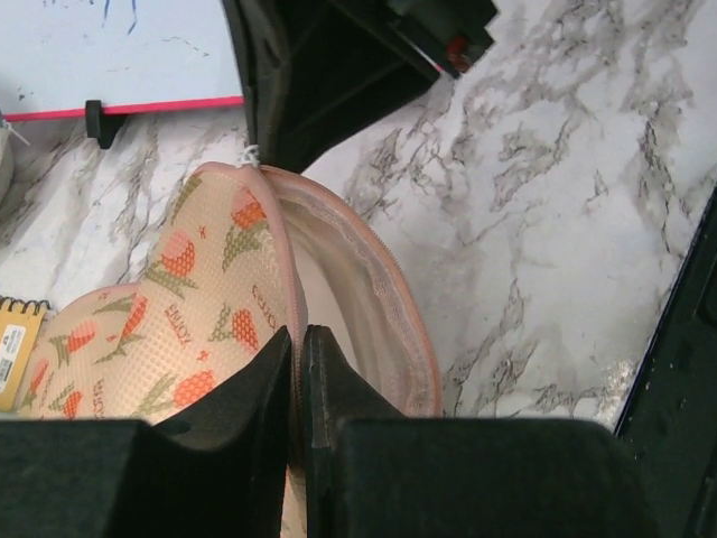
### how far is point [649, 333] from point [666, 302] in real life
2 centimetres.

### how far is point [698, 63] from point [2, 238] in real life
57 centimetres.

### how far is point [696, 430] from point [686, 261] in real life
10 centimetres.

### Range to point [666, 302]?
30 centimetres.

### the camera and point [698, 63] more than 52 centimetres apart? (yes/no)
No.

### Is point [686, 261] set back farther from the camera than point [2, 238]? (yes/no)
No.

